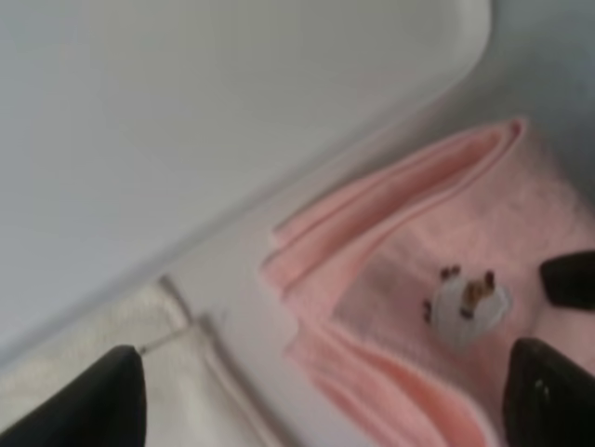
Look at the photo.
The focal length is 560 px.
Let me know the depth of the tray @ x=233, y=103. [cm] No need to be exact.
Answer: 23 cm
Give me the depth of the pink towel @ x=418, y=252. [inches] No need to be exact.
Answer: 10 in
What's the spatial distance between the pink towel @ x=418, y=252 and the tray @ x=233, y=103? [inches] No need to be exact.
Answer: 4 in
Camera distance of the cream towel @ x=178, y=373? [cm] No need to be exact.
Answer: 23 cm
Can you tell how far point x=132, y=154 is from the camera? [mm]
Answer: 216 mm
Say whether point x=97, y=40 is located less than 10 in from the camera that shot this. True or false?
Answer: True
